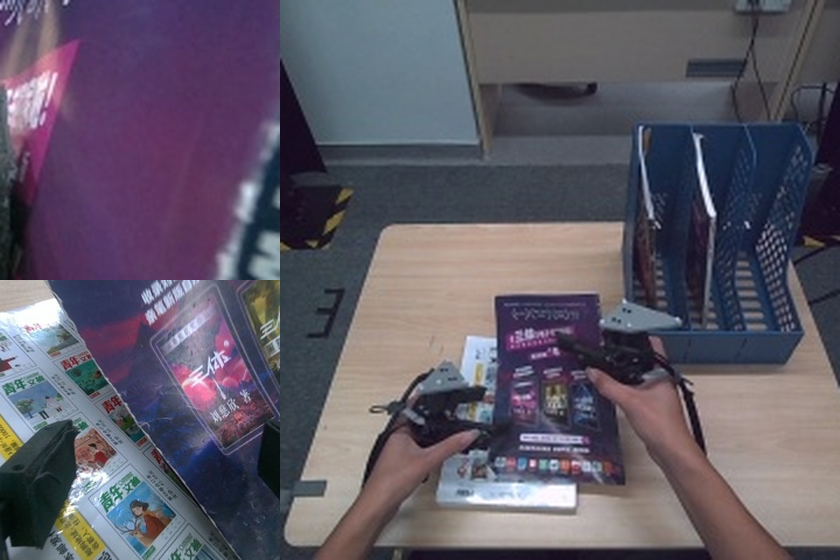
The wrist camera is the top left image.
Operator: Estimate the real-world distance between pixel (278, 221) and pixel (271, 136). Use millimeters. Tell me briefly.
Robot: Just about 6 mm.
Operator: Depth reading at pixel (253, 211)? Use millimeters. Tell me briefly.
Robot: Close to 46 mm.
Operator: Camera-to-pixel (258, 66) range? Use millimeters. Tell me briefly.
Robot: The camera is 48 mm from pixel (258, 66).
Operator: Looking at this photo, what's the depth of pixel (253, 81)? Use millimeters. Tell me briefly.
Robot: Around 48 mm.
Operator: Give the depth of pixel (251, 241) relative to the camera. Use millimeters. Tell me briefly.
Robot: 46 mm or so.
Operator: Is distance camera to pixel (271, 136) smaller than 30 mm?
Robot: No
Operator: Less than 20 mm from the camera: is that where pixel (266, 243) is?
Robot: No
Operator: Is the gap between the camera and pixel (278, 221) smaller than 80 mm?
Robot: Yes
